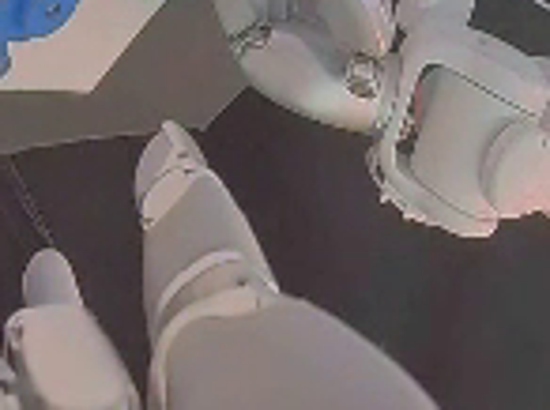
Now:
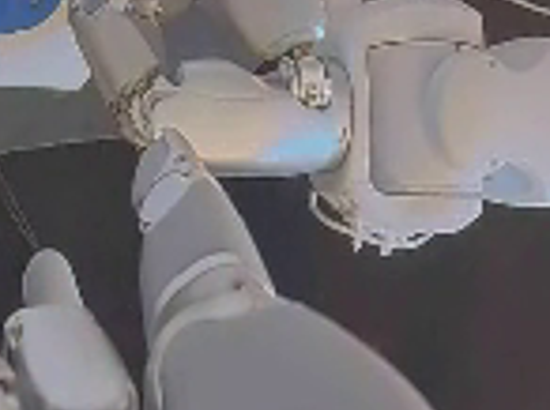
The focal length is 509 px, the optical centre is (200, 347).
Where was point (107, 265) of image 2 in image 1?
[116, 260]
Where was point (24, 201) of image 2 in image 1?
[39, 197]
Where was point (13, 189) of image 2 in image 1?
[26, 186]
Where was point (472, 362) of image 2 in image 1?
[479, 359]
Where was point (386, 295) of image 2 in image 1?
[393, 291]
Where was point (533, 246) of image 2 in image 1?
[540, 243]
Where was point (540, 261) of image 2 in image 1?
[547, 258]
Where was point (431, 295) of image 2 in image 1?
[438, 291]
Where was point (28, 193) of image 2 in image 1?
[41, 189]
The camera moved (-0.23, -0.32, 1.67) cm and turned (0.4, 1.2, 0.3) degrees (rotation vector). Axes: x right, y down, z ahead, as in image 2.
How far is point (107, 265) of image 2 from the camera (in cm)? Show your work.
In image 1: (116, 260)
Lens distortion: too large to triangulate
Depth ≈ 104.2 cm
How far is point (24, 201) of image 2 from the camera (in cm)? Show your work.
In image 1: (39, 197)
Lens distortion: too large to triangulate
Depth ≈ 97.6 cm
